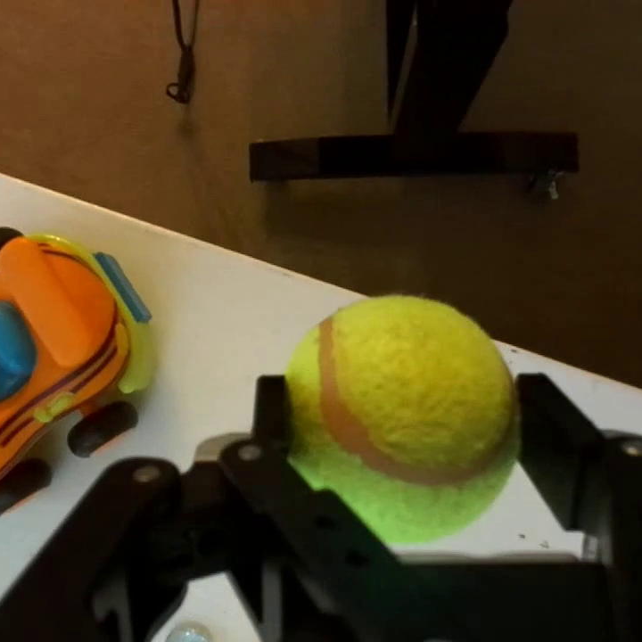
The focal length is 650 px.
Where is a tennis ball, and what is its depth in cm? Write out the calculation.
Position in the image: (406, 401)
Endpoints: (394, 295), (411, 543)
Apparent span = √((411 - 394)² + (543 - 295)²) = 249 px
True span ≈ 6.0 cm
Distance = focal length × true span / apparent span = 650 × 6.0 / 249 = 15.7 cm
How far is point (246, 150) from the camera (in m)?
1.389
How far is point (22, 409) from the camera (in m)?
0.232
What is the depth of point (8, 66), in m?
1.445
